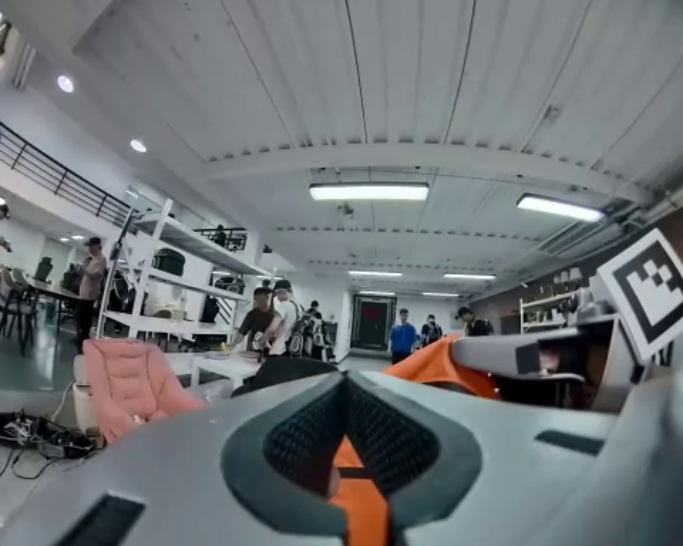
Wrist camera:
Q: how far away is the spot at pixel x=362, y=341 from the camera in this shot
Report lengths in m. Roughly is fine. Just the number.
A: 5.2
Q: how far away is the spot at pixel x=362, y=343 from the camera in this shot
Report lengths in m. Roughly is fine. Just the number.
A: 5.2
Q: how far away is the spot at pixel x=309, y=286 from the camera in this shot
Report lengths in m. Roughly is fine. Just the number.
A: 5.3
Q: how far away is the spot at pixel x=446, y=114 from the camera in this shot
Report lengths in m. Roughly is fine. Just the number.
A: 1.4
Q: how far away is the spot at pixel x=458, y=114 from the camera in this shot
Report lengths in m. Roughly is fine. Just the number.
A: 1.4
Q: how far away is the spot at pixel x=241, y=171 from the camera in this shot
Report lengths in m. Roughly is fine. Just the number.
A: 2.1
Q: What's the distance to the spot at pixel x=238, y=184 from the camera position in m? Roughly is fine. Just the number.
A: 2.6
